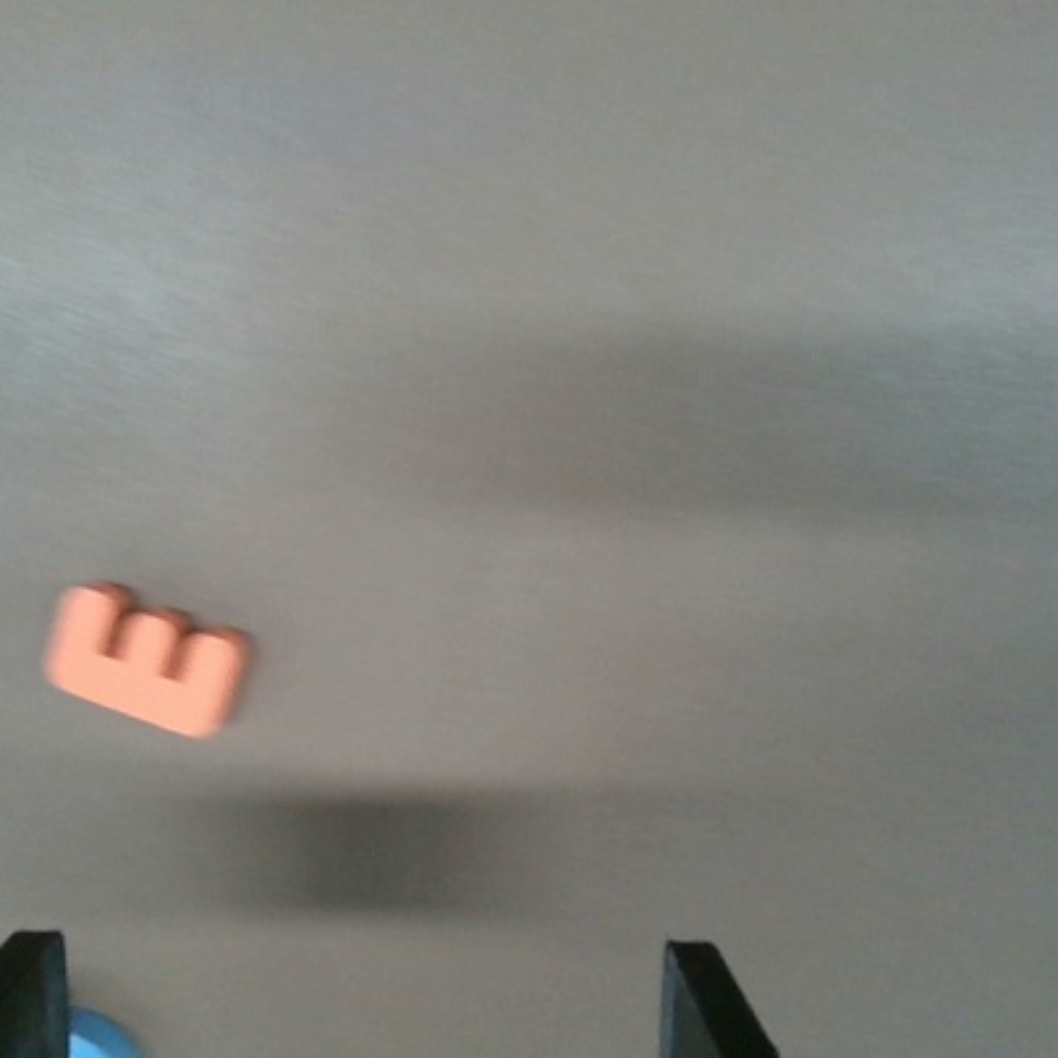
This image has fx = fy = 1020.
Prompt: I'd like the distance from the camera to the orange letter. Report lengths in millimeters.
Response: 184 mm

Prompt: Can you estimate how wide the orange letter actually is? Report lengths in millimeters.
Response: 22 mm

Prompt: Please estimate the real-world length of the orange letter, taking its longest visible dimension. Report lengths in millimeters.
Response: 36 mm

